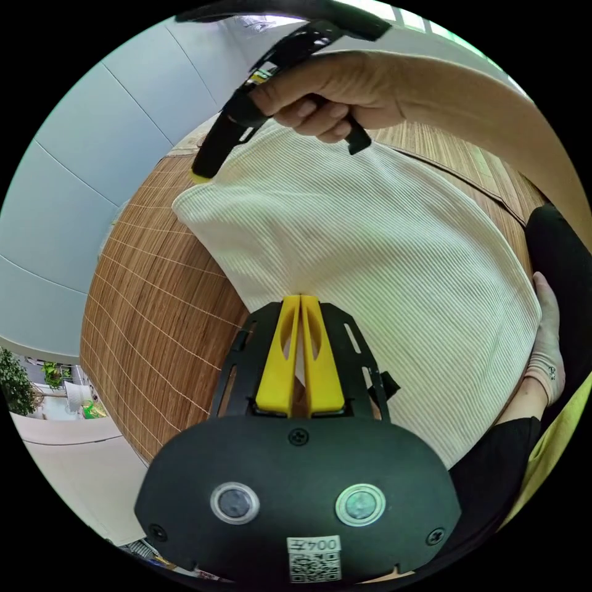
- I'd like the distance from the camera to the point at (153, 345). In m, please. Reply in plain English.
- Measured from the camera, the point at (153, 345) is 0.271 meters away.
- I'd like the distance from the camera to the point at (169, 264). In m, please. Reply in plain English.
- Measured from the camera, the point at (169, 264) is 0.305 meters away.
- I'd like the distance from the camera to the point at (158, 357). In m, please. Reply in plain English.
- Measured from the camera, the point at (158, 357) is 0.262 meters away.
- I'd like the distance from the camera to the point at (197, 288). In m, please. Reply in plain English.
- Measured from the camera, the point at (197, 288) is 0.276 meters away.
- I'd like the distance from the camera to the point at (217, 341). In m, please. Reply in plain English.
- Measured from the camera, the point at (217, 341) is 0.247 meters away.
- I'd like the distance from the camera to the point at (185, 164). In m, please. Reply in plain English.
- Measured from the camera, the point at (185, 164) is 0.399 meters away.
